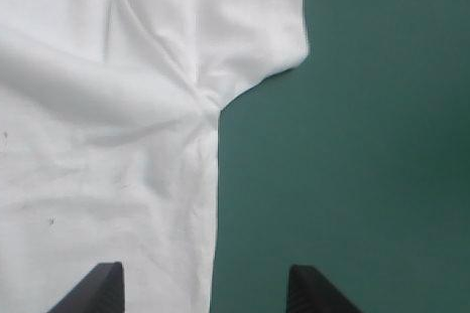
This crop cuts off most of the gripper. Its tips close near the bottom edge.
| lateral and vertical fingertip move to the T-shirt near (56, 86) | left by 3.2 in and up by 0.7 in |
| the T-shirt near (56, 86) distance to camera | 10.9 in |
